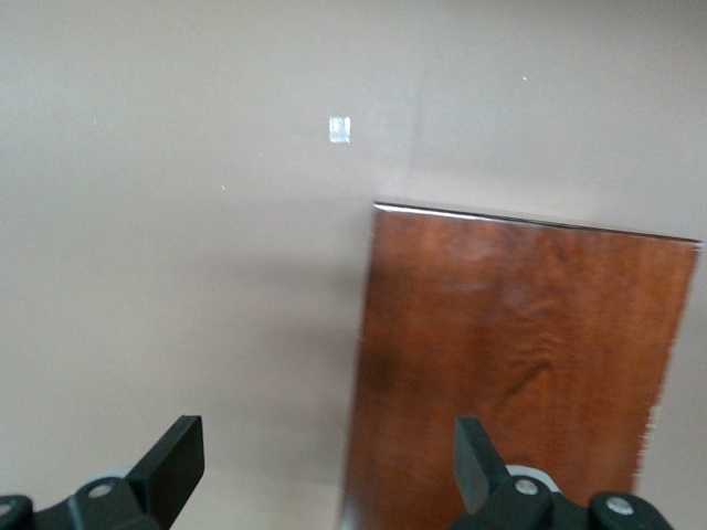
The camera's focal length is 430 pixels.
Q: From this vantage point, how far off is point <119, 99> (mm)?
A: ~538 mm
Q: Say the depth of point <453, 403>. I need it in mm.
A: ~366 mm
Q: how far away is point <436, 162> from point <432, 175>
I need it in mm.
A: ~16 mm
Q: Is point <299, 195> less than 200 mm out from the lens?
A: Nope
